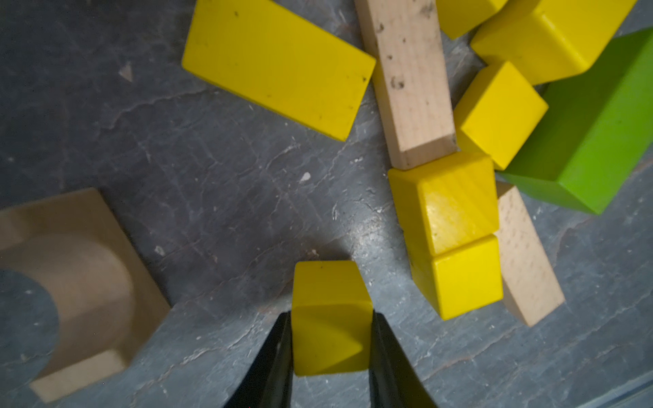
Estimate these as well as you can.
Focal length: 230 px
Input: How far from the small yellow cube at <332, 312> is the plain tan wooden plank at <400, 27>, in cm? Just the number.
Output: 9.9
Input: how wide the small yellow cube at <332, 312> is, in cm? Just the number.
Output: 3.0
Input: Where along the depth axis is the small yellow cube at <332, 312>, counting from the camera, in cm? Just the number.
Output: 8.2
